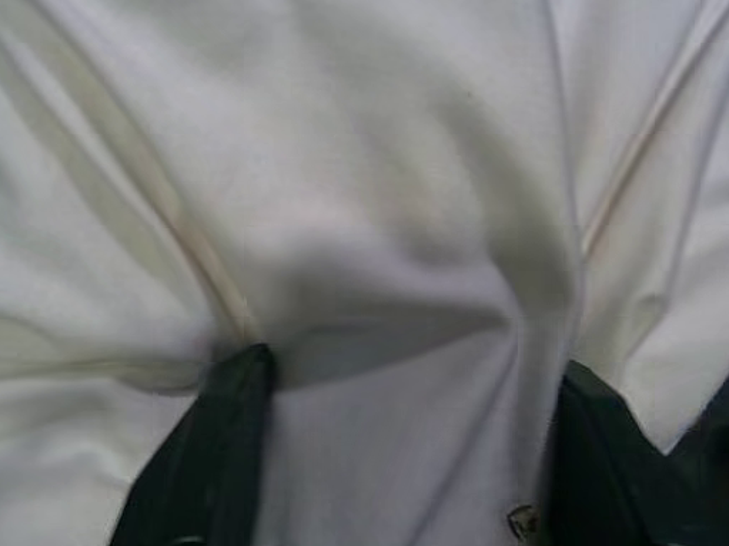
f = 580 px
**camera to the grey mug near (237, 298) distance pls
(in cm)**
Not in frame

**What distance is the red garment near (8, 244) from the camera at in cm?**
Red garment not found

